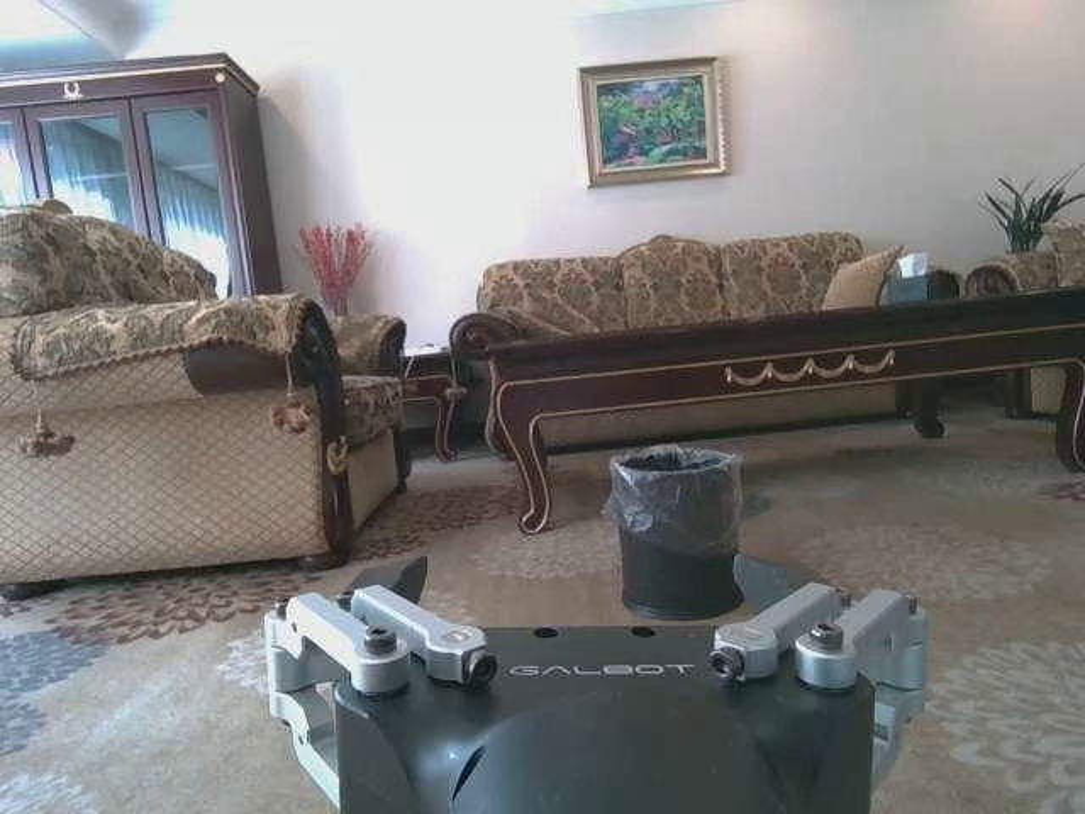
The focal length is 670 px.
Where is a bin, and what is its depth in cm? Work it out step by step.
Location: (677, 528)
Edge pixels: (618, 533), (740, 531)
Apparent size = √((740 − 618)² + (533 − 531)²) = 122 px
Real size ≈ 21.2 cm
Distance from the camera = focal length × real size / apparent size = 670 × 21.2 / 122 = 116.4 cm
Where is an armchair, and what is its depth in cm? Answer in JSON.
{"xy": [172, 426], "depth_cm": 152.1}
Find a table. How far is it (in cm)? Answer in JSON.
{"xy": [797, 360], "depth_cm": 174.5}
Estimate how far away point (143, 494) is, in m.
1.55
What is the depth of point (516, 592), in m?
1.36
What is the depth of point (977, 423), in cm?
272.2
